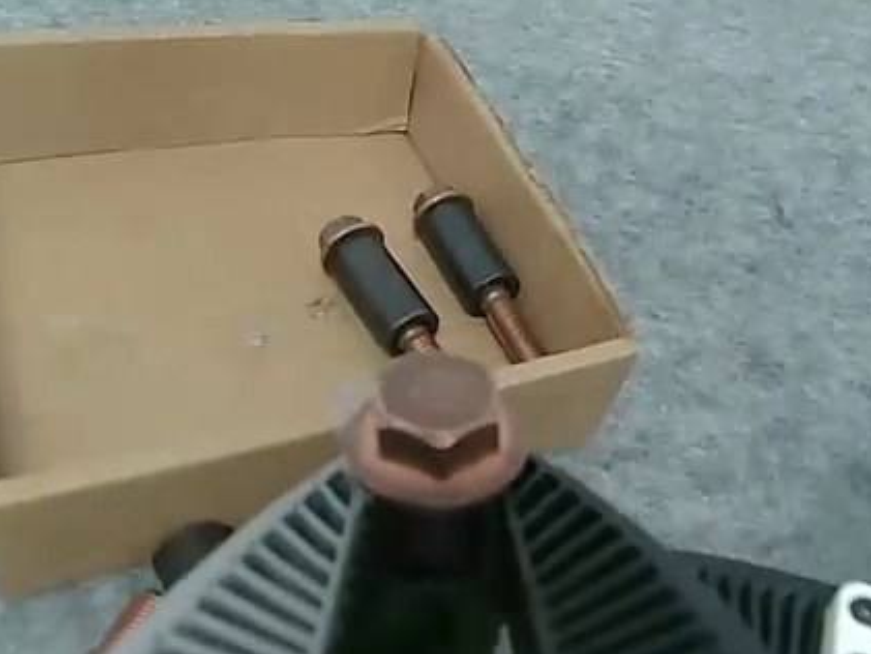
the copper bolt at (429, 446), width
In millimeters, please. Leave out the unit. 19
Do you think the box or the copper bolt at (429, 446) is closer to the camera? copper bolt
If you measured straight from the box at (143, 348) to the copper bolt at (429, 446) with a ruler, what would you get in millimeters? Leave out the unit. 164
